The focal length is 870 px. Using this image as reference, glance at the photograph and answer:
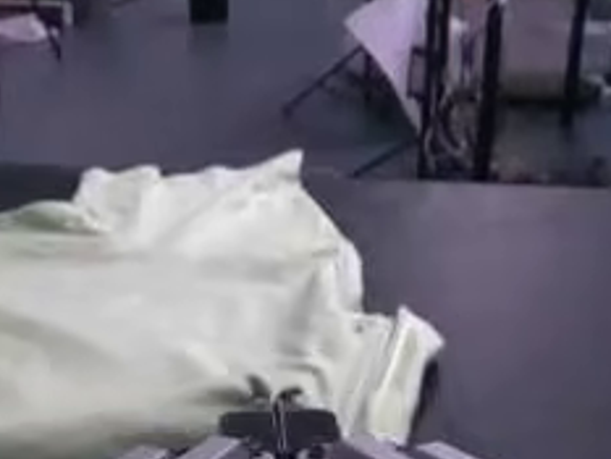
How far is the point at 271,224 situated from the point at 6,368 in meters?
0.21

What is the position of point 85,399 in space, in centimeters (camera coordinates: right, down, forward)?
(-9.4, 7.2, 36.1)

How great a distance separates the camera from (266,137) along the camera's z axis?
10.603 feet

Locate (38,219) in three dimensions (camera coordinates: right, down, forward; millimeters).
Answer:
(-170, -7, 534)

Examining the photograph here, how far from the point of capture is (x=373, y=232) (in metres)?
0.54

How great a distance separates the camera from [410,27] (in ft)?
11.04

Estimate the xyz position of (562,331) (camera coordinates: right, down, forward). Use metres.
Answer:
(0.127, 0.051, 0.444)

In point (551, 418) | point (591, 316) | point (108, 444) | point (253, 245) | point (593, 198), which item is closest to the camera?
point (108, 444)

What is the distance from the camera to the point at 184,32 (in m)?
4.97

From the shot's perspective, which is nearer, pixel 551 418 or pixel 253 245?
pixel 551 418

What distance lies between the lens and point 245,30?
502.9 centimetres

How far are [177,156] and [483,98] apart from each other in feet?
4.01

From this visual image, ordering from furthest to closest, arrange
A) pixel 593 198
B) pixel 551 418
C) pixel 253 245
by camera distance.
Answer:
pixel 593 198 > pixel 253 245 > pixel 551 418

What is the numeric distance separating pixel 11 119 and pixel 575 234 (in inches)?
127.89

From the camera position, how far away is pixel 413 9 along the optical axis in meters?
3.43

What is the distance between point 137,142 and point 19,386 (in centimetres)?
291.7

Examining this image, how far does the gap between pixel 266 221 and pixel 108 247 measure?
10.3cm

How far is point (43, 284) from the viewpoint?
46.4cm

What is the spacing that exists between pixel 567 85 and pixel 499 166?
28.76 inches

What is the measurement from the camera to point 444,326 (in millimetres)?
444

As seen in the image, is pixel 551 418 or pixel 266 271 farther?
pixel 266 271

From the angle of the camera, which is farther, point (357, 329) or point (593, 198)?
point (593, 198)

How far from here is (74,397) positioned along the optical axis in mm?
364
